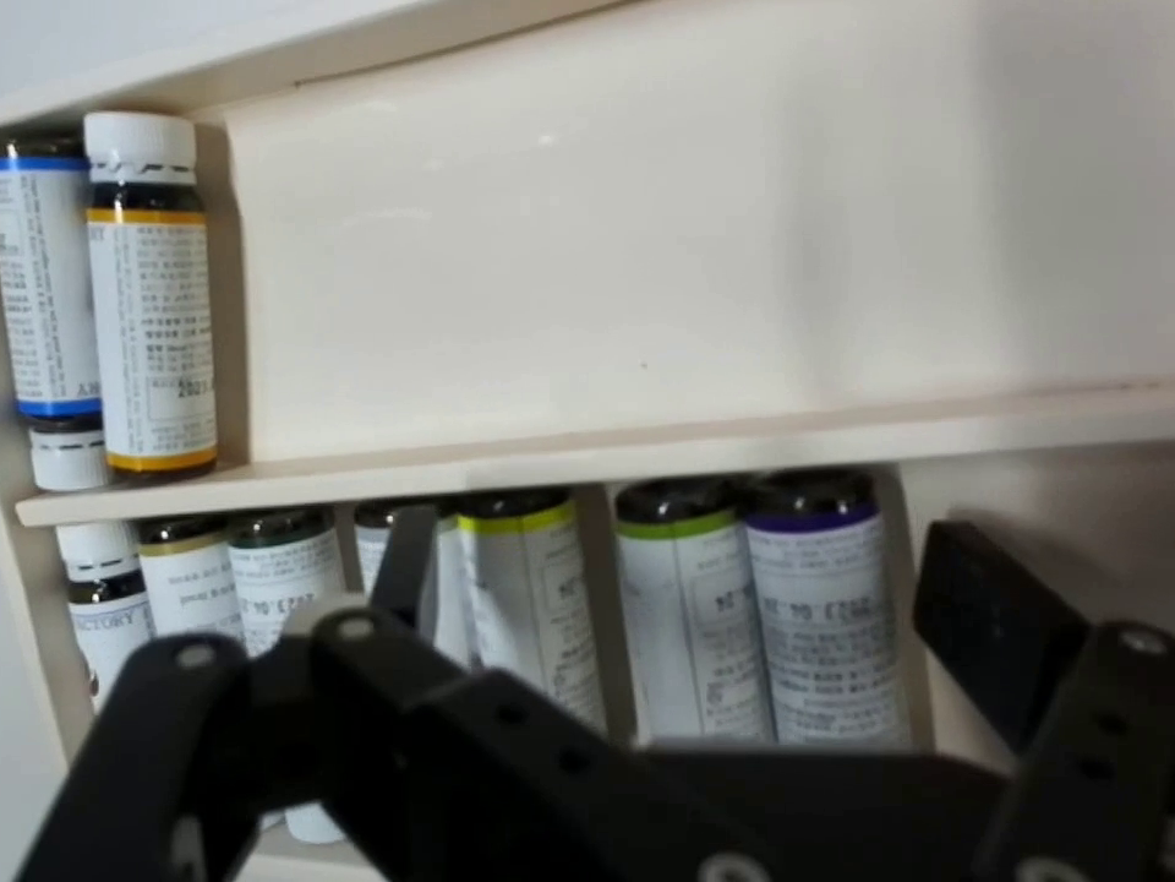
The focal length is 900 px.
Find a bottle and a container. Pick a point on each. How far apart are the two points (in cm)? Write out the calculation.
Bottle: at (148, 212), depth ~ 19.7 cm
Container: at (812, 512), depth ~ 15.9 cm
Difference across the image ~ 14.7 cm
Depth difference = 19.7 - 15.9 = 3.8 cm
Straight-line distance = sqrt(difference across the image**2 + depth difference**2) = sqrt(14.7**2 + 3.8**2) = 15.2 cm
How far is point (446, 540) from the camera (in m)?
0.18
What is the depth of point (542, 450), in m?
0.18
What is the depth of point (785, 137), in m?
0.17
